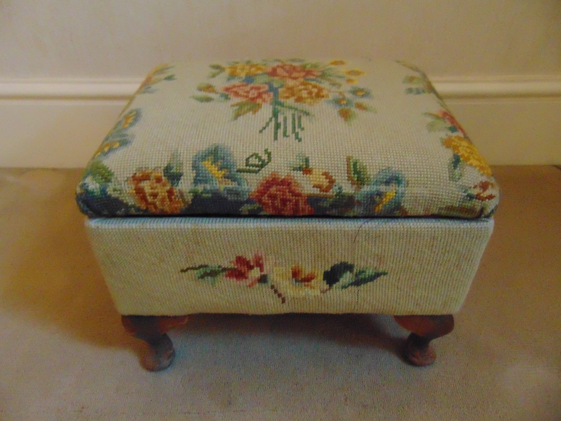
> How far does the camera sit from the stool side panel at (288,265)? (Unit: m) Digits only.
0.554
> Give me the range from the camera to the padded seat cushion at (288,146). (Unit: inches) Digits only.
20.7
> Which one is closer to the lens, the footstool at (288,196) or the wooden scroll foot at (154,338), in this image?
footstool
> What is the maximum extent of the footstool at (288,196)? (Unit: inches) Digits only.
16.2
